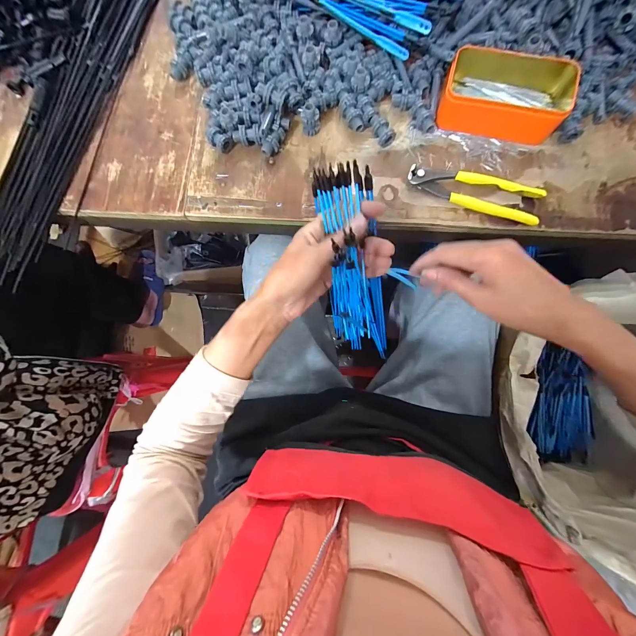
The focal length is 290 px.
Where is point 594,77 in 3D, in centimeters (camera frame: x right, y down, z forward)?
(34.4, -30.0, 35.8)

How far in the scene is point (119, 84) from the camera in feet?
1.41

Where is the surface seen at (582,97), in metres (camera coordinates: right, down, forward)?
(0.325, -0.271, 0.354)

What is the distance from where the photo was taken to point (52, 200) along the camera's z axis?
41.1cm

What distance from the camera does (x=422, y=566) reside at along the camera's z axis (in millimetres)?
196

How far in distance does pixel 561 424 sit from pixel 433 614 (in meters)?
0.73

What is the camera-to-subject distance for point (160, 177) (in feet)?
1.34

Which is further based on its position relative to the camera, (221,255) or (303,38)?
(221,255)

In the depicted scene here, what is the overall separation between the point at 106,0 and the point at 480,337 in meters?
0.75

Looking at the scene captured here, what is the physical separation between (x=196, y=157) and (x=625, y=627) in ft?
1.90

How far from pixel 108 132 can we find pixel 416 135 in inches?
17.36

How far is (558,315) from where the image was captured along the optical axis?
23.3 centimetres

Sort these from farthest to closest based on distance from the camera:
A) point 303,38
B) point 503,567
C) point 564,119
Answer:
1. point 303,38
2. point 564,119
3. point 503,567

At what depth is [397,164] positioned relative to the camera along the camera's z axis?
386mm

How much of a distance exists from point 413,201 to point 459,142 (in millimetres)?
101

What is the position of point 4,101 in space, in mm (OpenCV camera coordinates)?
(-477, -330, 438)

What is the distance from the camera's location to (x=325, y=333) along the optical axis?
0.49 meters

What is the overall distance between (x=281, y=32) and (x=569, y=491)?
91.9 centimetres

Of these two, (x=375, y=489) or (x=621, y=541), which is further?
(x=621, y=541)

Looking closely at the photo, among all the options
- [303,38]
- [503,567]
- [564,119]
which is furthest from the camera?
[303,38]

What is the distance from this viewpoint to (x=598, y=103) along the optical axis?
357 millimetres

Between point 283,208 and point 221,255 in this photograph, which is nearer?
point 283,208

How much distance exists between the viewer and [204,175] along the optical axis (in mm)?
404
